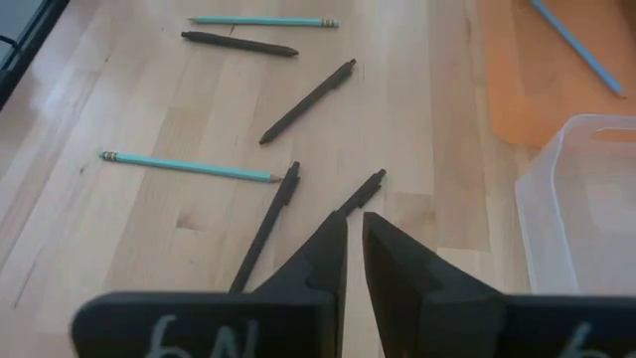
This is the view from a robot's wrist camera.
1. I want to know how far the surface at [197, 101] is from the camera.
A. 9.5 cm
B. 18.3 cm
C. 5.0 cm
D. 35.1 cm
D
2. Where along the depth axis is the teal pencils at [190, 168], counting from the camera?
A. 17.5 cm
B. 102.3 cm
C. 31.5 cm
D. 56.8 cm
C
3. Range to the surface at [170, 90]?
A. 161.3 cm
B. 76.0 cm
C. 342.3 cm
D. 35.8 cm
D
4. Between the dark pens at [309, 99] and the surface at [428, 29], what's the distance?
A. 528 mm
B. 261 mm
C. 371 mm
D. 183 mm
D
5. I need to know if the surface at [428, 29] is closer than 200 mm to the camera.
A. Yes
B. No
B
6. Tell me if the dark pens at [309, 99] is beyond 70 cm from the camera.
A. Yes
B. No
B
